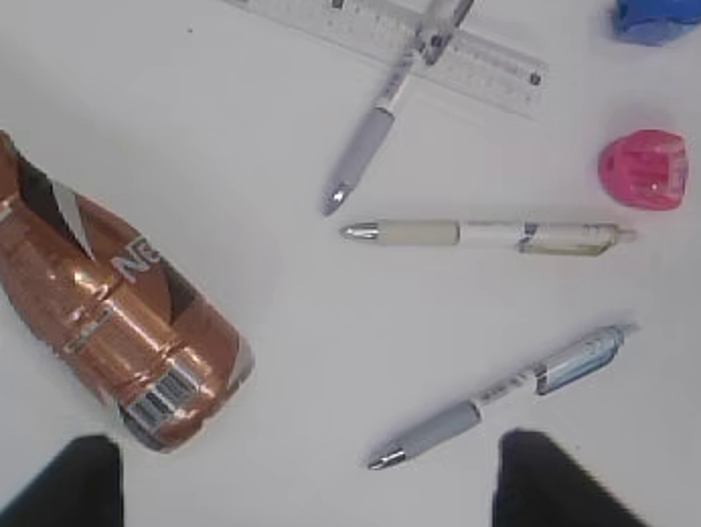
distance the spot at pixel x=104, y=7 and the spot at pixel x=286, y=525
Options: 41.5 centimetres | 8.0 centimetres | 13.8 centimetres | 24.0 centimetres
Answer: 24.0 centimetres
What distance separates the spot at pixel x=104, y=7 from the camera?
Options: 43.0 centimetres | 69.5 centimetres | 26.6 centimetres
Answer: 43.0 centimetres
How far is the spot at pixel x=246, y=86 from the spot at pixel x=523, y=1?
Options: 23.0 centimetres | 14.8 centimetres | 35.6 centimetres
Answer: 14.8 centimetres
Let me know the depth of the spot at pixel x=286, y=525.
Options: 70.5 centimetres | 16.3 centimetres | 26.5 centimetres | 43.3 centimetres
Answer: 43.3 centimetres
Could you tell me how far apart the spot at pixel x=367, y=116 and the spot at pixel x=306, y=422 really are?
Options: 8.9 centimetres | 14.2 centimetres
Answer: 14.2 centimetres
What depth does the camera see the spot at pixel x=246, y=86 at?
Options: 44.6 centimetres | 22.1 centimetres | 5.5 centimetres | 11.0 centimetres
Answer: 44.6 centimetres
